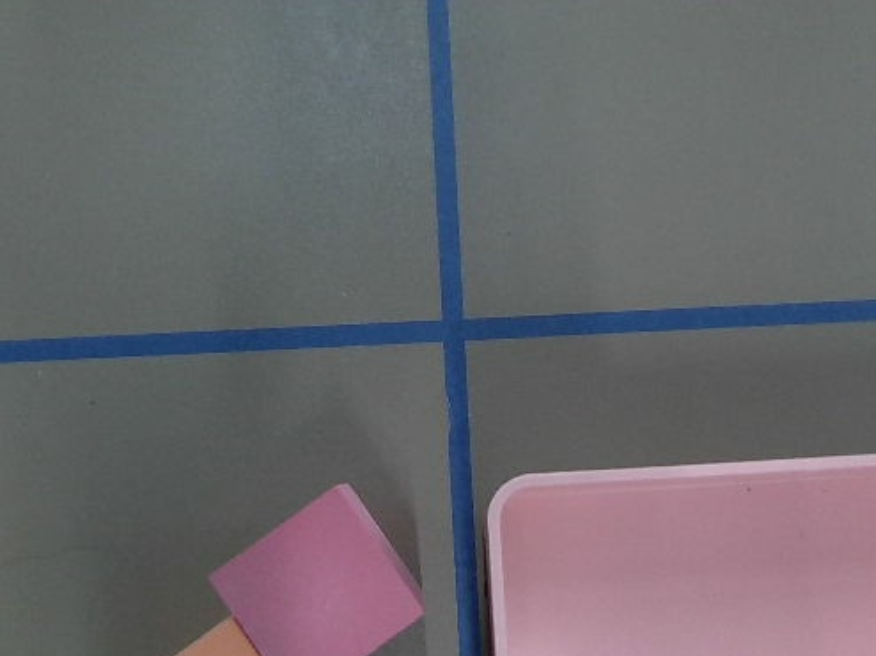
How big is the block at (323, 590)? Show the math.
Physical size ≈ 6.0 cm
Edge pixels: (252, 641), (388, 545)
Size in the image = sqrt((388 - 252)^2 + (641 - 545)^2) = 166 px
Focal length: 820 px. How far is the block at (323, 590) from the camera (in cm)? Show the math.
Distance from the camera = focal length * physical size / size in the image = 820 * 6.0 / 166 = 29.6 cm
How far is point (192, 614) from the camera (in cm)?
36.3
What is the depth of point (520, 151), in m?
0.386
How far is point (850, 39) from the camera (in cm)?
39.6
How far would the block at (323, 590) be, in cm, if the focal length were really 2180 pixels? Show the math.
Distance from the camera = focal length * physical size / size in the image = 2180 * 6.0 / 166 = 78.8 cm
